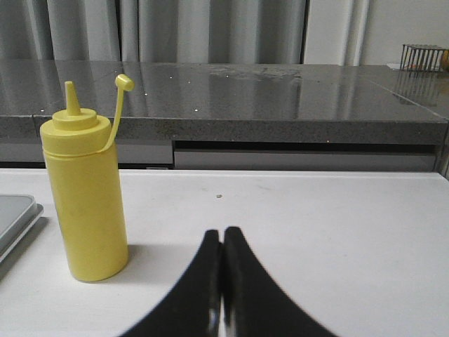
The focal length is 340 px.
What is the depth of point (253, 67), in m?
1.087
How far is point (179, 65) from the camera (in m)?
1.090
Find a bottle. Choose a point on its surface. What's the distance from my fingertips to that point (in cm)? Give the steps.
Where the fingertips would meet: at (231, 255), depth ~ 11.7 cm
Bottle: at (85, 201), depth ~ 32.2 cm
Ahead = object depth - fingertip depth = 32.2 - 11.7 = 20.5 cm
Right of the fingertips ~ -13.0 cm
Down from the fingertips ~ 0.6 cm
Distance = sqrt(ahead**2 + right**2 + down**2) = sqrt(20.5**2 + (-13.0)**2 + 0.6**2) = 24.3 cm
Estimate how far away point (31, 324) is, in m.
0.315
